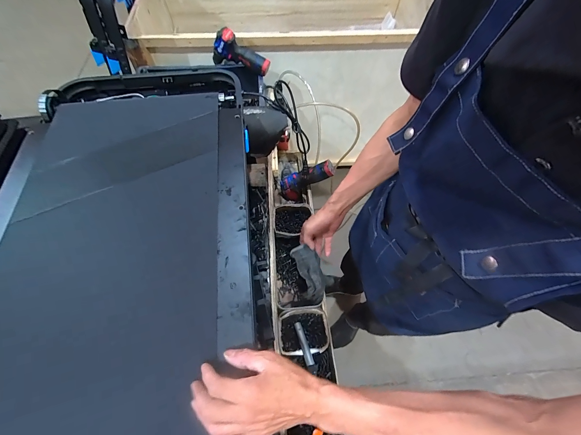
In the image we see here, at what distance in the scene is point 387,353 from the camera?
1198 mm

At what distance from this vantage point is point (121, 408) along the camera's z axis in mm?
583

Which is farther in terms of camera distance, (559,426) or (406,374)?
(406,374)

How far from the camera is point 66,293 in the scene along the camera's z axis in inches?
23.15

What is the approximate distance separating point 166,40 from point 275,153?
557 millimetres

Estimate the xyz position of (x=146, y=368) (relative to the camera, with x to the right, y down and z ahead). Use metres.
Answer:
(-0.352, 0.370, 0.635)

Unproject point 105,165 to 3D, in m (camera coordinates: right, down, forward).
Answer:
(-0.365, -0.102, 0.512)

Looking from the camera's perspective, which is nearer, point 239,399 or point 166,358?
point 239,399

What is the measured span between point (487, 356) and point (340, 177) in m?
1.09

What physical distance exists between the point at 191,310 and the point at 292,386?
0.46 metres

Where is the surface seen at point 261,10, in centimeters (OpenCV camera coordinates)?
(-14.7, -106.5, 133.6)

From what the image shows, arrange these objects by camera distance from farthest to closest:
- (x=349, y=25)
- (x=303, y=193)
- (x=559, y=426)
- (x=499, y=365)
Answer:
(x=349, y=25) → (x=499, y=365) → (x=303, y=193) → (x=559, y=426)

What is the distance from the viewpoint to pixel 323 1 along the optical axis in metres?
1.38

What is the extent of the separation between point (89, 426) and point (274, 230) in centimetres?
59.4

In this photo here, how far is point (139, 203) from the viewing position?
0.59m

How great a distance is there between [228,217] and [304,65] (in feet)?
2.85

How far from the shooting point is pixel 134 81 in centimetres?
70.3

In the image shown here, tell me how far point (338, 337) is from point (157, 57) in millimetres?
1388

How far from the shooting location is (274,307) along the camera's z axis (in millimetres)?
658

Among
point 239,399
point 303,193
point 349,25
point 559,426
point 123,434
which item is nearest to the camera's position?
point 559,426

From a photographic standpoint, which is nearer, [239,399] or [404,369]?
[239,399]

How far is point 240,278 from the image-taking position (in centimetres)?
44.0

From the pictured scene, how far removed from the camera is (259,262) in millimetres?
774
